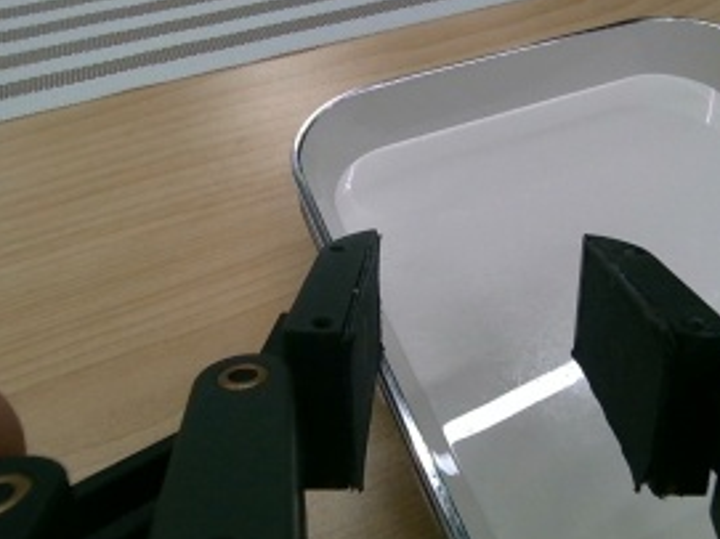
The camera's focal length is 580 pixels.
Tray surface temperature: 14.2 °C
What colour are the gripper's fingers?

Black

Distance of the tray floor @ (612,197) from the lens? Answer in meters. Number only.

0.163

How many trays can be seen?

There is one tray.

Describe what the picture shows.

A black two-fingered gripper is held over an empty, pale tray with a shiny rim on a light wooden surface, with a striped grey and white material in the upper left.

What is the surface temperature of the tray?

The tray's surface temperature is 14.2 °C.

